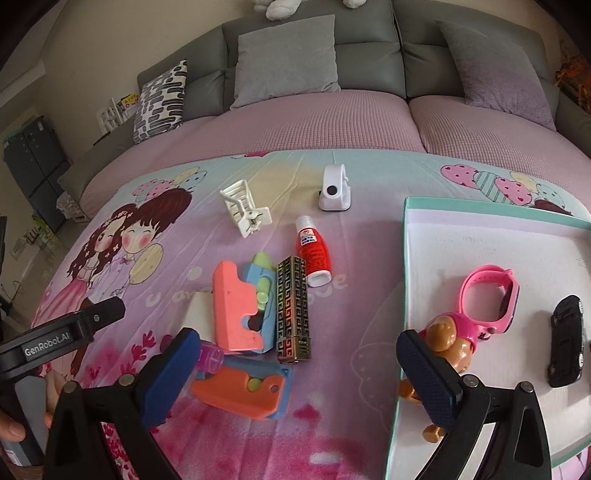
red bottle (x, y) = (313,253)
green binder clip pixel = No green binder clip visible
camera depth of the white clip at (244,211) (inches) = 8.9
